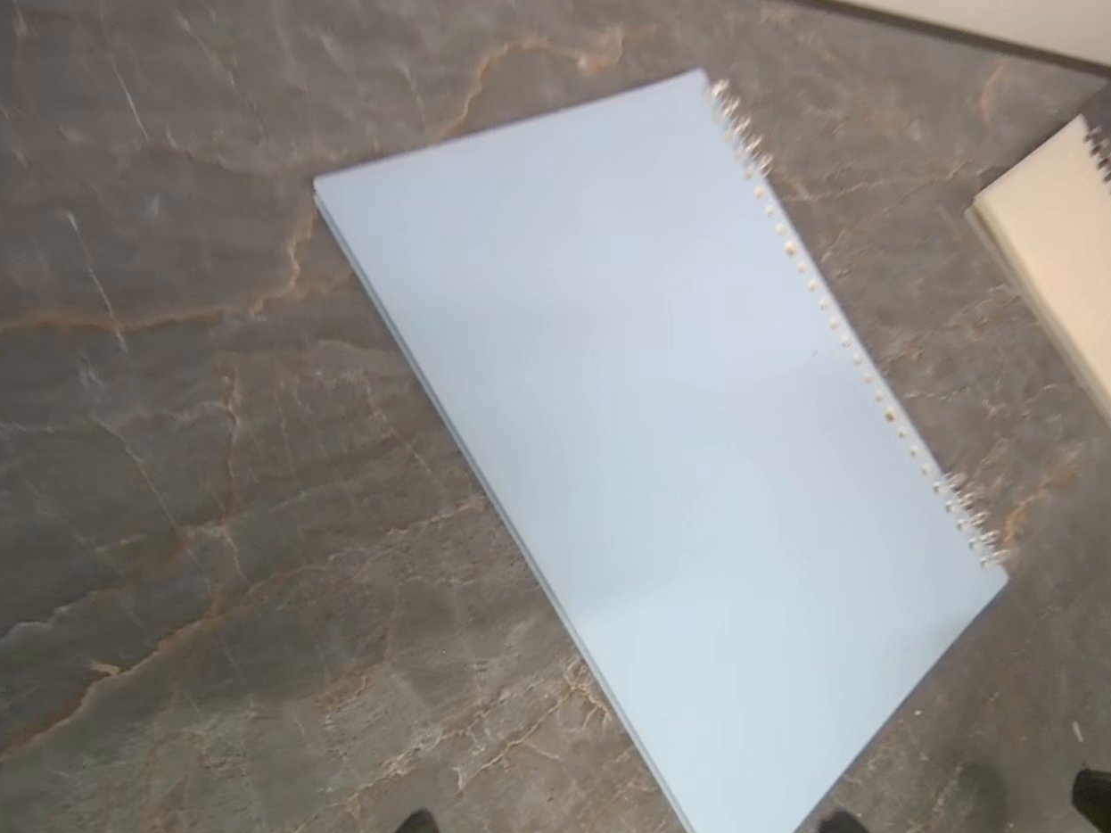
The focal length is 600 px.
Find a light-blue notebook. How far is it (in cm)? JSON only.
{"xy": [761, 557], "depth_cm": 23.6}
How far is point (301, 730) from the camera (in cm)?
16.6
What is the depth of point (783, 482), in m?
0.249
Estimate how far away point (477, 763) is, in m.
0.181
